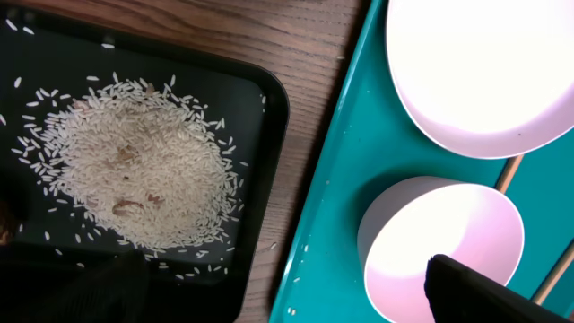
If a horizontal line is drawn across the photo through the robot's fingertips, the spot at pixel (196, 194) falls above it.
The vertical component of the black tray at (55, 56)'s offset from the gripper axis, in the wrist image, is 5 centimeters up.
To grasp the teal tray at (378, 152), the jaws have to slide right.
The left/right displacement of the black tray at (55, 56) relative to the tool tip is 14 centimeters to the left.
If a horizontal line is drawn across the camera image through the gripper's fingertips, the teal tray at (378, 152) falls above it.
